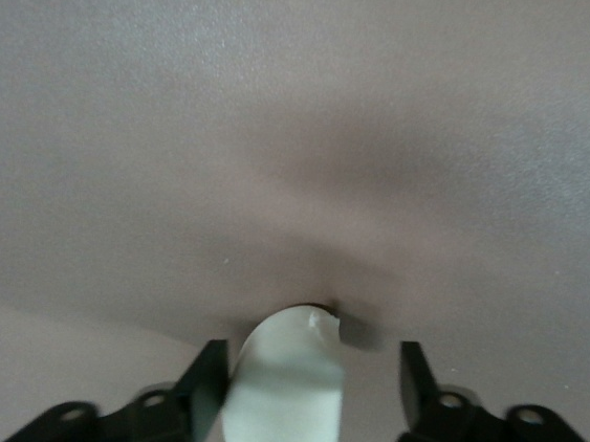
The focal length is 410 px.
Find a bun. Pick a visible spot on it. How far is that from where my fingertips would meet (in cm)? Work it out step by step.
Where the fingertips would meet: at (313, 373), depth ≈ 16.4 cm
Bun: at (288, 394), depth ≈ 13.0 cm
Forward = object depth − fingertip depth = 13.0 − 16.4 = -3.4 cm
Right of the fingertips ≈ -0.6 cm
Down from the fingertips ≈ -0.6 cm
Straight-line distance = √(forward² + right² + down²) = √((-3.4)² + (-0.6)² + (-0.6)²) = 3.5 cm
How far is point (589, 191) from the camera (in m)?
0.141
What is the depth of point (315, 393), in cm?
13.2
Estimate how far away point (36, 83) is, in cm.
13.5
